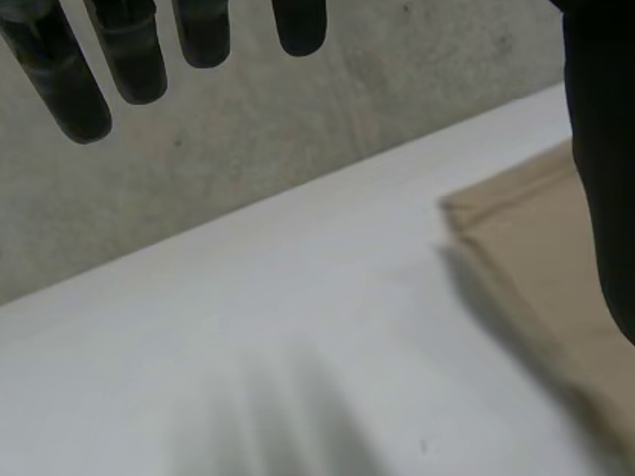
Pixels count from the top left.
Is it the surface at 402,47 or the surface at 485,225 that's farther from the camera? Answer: the surface at 402,47
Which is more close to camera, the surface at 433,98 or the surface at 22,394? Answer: the surface at 22,394
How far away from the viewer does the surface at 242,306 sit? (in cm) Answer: ~45.4 cm
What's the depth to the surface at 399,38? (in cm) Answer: ~72.8 cm
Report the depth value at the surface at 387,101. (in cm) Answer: ~74.5 cm
